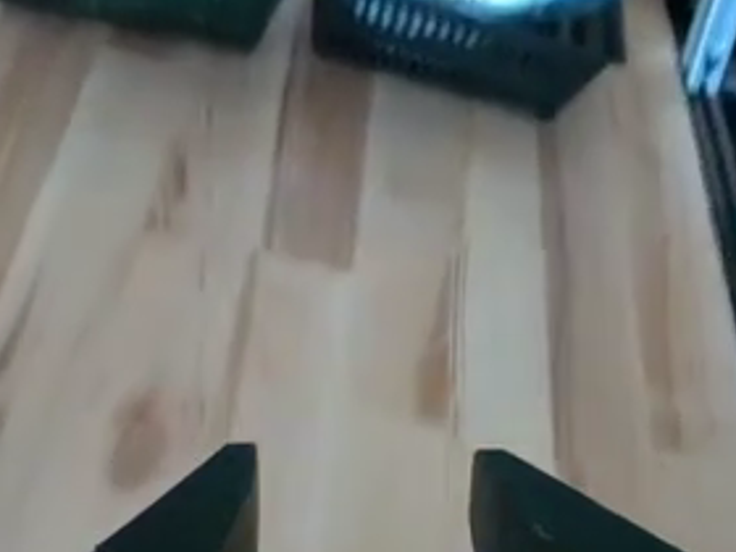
So how far away from us is the spot at (642, 11) in this picture? No need to be exact.
0.57 metres
Depth of the spot at (398, 9) from the viewer? No need to be exact.
0.42 metres
Looking at this photo, what's the depth of the spot at (697, 266)? No need to be exact.
0.43 metres
Work out how far the spot at (327, 322) is from the camera's viewpoint. No need to be exact.
0.35 metres
For this image, determine the depth of the spot at (22, 542). No need to be exact.
0.26 metres
